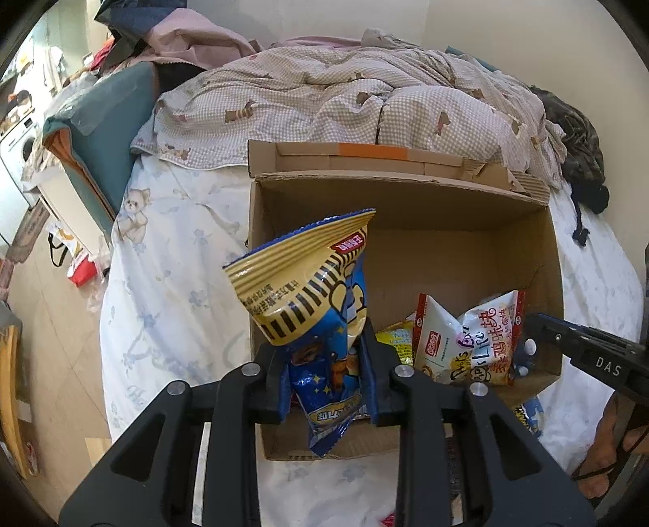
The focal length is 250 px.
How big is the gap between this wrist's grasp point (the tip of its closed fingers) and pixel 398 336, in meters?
0.098

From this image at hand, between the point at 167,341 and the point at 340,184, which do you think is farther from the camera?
the point at 167,341

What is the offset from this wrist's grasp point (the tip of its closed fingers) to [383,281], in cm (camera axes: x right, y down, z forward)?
(5.9, -1.3, 11.8)

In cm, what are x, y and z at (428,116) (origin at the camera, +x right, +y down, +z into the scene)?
(18.0, -25.1, 35.9)

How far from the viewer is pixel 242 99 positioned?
1.431 feet

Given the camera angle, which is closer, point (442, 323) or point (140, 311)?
point (442, 323)

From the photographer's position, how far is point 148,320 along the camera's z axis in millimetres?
234

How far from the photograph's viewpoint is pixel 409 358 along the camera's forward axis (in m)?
0.181

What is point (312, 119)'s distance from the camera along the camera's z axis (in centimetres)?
42.8

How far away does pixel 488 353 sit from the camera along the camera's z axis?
16.7 centimetres

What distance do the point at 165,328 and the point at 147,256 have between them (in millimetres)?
119

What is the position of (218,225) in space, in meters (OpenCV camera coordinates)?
(-0.153, -0.049, 0.328)

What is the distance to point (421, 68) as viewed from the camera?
466mm

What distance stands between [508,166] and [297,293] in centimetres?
50.2

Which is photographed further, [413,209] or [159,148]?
[159,148]

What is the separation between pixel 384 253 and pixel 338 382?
0.185 m

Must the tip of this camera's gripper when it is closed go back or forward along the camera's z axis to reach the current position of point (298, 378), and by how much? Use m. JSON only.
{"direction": "back", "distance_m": 0.046}

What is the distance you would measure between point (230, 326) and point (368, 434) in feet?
0.585

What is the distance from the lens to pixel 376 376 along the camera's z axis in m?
0.074

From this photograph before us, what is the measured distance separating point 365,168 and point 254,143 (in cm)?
20.1

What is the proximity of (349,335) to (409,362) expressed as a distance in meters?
0.115

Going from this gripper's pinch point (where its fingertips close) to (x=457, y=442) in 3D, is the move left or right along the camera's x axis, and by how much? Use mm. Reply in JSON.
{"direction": "right", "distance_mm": 41}

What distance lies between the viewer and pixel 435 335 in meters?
0.190

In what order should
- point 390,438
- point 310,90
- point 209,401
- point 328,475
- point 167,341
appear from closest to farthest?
1. point 209,401
2. point 390,438
3. point 328,475
4. point 167,341
5. point 310,90

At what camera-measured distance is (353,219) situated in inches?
3.95

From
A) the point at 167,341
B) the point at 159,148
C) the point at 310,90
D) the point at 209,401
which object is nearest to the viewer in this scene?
the point at 209,401

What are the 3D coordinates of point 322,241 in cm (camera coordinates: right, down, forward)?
(-0.1, -0.7, 8.7)
